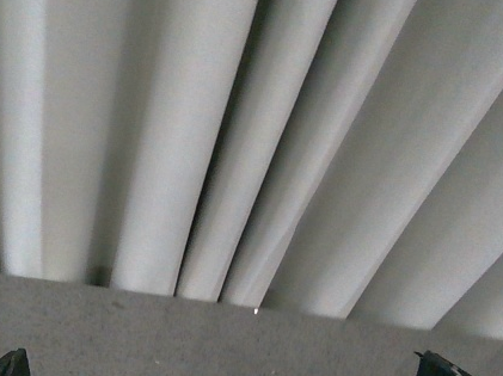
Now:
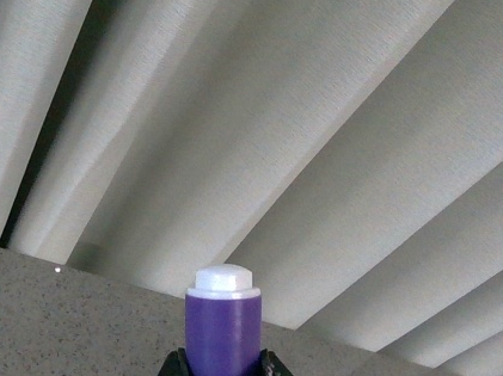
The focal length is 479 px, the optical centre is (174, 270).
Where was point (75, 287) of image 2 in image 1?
[270, 318]
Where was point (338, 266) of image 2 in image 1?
[455, 279]
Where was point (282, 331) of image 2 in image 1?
[420, 331]
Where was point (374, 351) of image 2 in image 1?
out of view
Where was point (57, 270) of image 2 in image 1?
[256, 311]
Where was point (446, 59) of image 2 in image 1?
[502, 135]
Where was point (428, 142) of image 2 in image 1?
out of view
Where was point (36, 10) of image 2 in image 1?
[244, 180]
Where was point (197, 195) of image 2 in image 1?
[341, 248]
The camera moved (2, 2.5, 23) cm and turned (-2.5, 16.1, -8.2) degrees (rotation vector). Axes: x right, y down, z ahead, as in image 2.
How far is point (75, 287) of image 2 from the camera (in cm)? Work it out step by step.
In image 1: (270, 318)
Lens distortion: small
With the camera's turn undone = (270, 318) rotated by (2.5, -16.1, 8.2) degrees = (128, 300)
Shift in x = 128 - 75 = 53 px
Pixels from centre = 128 - 174 = -46 px
Depth = (focal length · move right - pixels from centre · move ahead) / shift = (479 · 2 - (-46) · 23) / 53 = (958 - (-1058)) / 53 = 2016 / 53 = 38.0 cm
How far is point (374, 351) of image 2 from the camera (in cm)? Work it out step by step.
In image 1: out of view, so can't triangulate
Depth ≈ 57.0 cm
